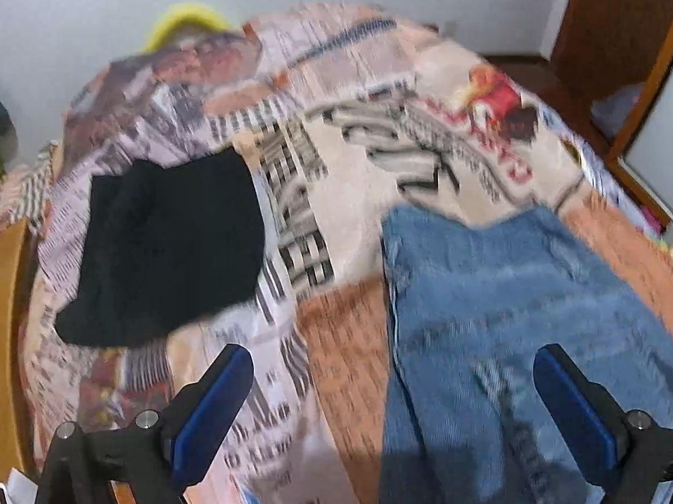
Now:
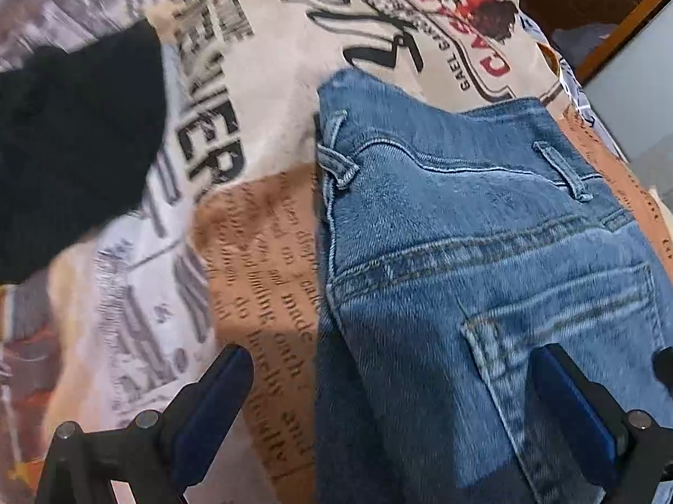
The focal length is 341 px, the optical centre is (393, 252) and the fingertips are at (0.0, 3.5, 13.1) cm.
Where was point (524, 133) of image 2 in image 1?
[536, 234]
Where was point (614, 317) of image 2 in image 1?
[596, 357]
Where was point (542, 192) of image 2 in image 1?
[538, 280]
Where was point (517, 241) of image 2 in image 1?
[515, 315]
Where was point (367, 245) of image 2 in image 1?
[416, 324]
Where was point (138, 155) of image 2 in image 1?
[247, 263]
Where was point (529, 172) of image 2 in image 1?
[533, 265]
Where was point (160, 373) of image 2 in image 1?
[266, 421]
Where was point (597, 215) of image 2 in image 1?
[586, 289]
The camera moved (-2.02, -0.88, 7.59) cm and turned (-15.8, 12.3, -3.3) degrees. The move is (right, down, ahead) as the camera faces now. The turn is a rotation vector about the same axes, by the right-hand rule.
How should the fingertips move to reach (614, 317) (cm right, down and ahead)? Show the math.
Match in image 1: (596, 357)
Lens distortion: large, but it has little effect on this depth
Without the rotation = (596, 357) rotated by (15.8, -12.3, 3.3) degrees = (497, 263)
Shift in x = 497 - 614 = -117 px
Pixels from centre = 497 - 393 = 104 px
Depth = (focal length * move right - pixels from centre * move ahead) / shift = (341 * (-2.02) - 104 * 7.59) / (-117) = (-688.82 - 789.36) / (-117) = -1478.18 / (-117) = 12.6 cm
Right of the camera ~ 9.8 cm
Down from the camera ~ 2.9 cm
From the fingertips = (right, down, depth) - fingertips = (9.8, 2.9, 12.6) - (0.0, 3.5, 13.1) = (9.8, -0.6, -0.5) cm
Is that point where the fingertips would close? no
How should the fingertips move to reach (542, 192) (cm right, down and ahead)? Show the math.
Match in image 1: (538, 280)
Lens distortion: small
Without the rotation = (538, 280) rotated by (15.8, -12.3, 3.3) degrees = (459, 192)
Shift in x = 459 - 542 = -83 px
Pixels from centre = 459 - 393 = 66 px
Depth = (focal length * move right - pixels from centre * move ahead) / shift = (341 * (-2.02) - 66 * 7.59) / (-83) = (-688.82 - 500.94) / (-83) = -1189.76 / (-83) = 14.3 cm
Right of the camera ~ 6.8 cm
Down from the camera ~ -2.7 cm
From the fingertips = (right, down, depth) - fingertips = (6.8, -2.7, 14.3) - (0.0, 3.5, 13.1) = (6.8, -6.2, 1.2) cm
Is that point where the fingertips would close? no
